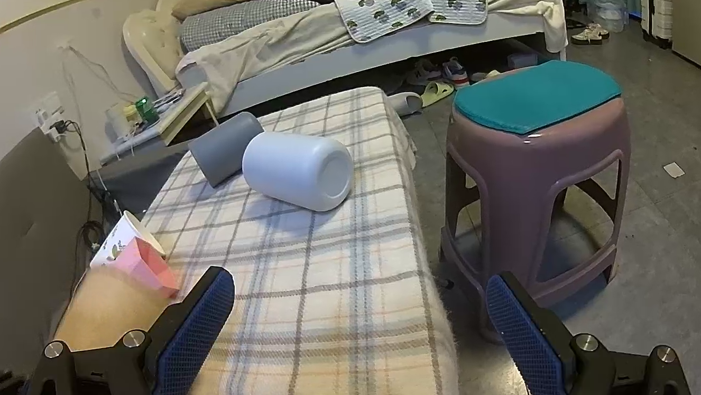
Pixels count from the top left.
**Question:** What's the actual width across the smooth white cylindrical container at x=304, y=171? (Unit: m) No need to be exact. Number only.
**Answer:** 0.07

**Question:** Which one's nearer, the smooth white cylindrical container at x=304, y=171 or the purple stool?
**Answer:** smooth white cylindrical container

